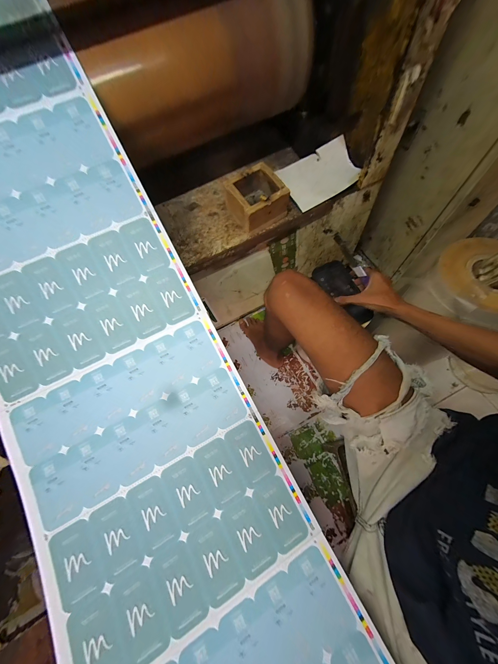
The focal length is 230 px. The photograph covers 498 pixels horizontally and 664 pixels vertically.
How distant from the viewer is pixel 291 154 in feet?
2.229

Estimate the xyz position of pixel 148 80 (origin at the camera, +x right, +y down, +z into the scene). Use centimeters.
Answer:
(-19.3, -48.3, 43.2)

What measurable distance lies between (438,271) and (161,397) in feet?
1.931

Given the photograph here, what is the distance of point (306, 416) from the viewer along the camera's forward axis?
720mm

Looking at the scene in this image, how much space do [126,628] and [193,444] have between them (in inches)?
8.87

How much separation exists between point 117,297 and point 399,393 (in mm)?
482

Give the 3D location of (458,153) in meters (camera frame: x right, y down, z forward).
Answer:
(0.568, -0.482, 0.610)

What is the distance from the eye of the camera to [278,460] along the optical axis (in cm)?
36.8

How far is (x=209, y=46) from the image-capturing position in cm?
39.6

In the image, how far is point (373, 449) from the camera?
0.363 m

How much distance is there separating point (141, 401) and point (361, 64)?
857 mm

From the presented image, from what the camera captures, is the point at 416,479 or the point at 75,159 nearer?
the point at 416,479

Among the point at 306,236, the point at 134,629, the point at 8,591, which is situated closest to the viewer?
the point at 134,629

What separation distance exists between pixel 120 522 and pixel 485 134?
3.622 feet

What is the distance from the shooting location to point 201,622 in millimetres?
300

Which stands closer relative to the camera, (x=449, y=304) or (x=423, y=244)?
(x=449, y=304)

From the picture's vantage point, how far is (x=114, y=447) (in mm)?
354

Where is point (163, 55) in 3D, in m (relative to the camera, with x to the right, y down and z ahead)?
(-0.153, -0.496, 0.404)

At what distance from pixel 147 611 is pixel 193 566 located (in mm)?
72

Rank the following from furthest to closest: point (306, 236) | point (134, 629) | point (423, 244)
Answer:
point (423, 244) > point (306, 236) > point (134, 629)

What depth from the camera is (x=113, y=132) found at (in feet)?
1.210

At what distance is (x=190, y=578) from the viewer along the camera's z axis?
1.039ft
